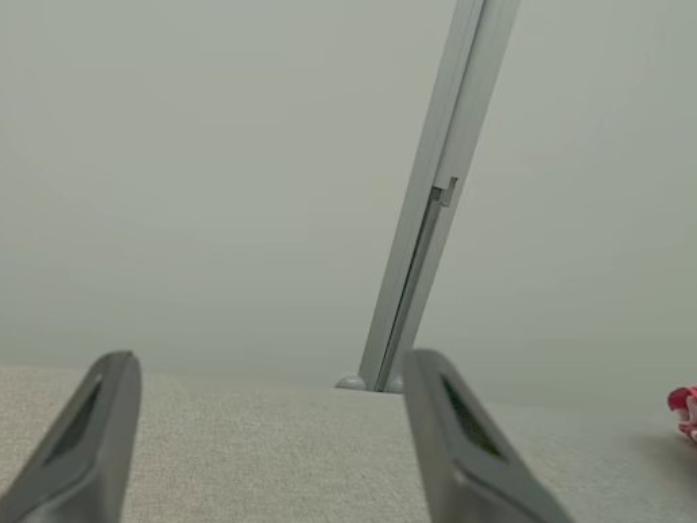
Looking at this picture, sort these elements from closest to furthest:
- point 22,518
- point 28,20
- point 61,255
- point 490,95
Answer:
1. point 22,518
2. point 28,20
3. point 61,255
4. point 490,95

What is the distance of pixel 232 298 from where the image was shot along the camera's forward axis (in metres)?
0.764

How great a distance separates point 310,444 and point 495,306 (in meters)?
0.512

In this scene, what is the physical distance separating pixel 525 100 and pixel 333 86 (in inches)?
8.90

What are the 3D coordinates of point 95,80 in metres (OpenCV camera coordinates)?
(-0.251, -0.179, 0.653)

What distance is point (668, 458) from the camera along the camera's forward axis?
512mm

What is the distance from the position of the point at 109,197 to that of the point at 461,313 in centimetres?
45.3

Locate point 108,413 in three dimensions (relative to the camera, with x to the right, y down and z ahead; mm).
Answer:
(-32, 20, 86)

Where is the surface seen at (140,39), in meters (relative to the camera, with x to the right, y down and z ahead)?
(-0.203, -0.217, 0.654)

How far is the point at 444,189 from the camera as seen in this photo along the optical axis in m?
0.802

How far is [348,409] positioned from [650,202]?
57.9cm

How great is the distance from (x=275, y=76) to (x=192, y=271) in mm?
229

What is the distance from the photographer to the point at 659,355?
96.2 cm

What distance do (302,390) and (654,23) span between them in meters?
0.606

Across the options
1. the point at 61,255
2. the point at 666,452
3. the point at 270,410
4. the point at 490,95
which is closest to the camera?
the point at 270,410

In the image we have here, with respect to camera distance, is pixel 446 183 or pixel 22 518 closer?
pixel 22 518

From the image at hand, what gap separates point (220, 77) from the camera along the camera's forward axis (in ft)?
2.250

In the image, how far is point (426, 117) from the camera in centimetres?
76.2

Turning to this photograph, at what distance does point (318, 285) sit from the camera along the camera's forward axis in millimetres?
788

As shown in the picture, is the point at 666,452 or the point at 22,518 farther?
the point at 666,452

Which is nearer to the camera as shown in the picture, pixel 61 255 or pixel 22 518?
pixel 22 518

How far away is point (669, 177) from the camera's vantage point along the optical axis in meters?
0.870

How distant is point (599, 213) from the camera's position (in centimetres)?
86.3
